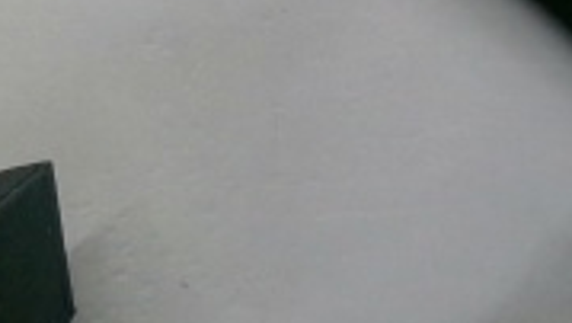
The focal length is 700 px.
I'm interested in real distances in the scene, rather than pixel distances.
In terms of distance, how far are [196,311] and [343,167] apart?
32 mm

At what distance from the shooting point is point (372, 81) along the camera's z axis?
0.384 feet

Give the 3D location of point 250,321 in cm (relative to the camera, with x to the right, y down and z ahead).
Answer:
(-0.5, 2.3, 9.7)

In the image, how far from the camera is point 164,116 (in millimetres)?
115

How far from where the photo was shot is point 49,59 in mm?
121

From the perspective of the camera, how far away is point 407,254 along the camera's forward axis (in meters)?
0.101

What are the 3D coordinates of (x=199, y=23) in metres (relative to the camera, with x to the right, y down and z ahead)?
(-0.015, -0.024, 0.124)

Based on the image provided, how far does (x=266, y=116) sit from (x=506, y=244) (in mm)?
43

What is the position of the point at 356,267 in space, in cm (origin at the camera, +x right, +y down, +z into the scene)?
(1.0, 1.6, 10.1)

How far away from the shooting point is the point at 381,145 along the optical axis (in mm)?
111

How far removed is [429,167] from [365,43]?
0.026 m

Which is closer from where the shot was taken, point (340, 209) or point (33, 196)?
point (33, 196)

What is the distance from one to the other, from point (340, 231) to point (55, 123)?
49mm

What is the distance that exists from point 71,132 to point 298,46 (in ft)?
0.131

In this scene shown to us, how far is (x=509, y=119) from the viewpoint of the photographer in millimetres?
112

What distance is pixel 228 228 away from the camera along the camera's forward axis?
0.105 metres

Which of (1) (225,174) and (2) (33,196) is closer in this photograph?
(2) (33,196)

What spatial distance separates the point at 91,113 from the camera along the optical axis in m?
0.116

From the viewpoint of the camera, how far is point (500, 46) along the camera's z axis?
12.0 centimetres
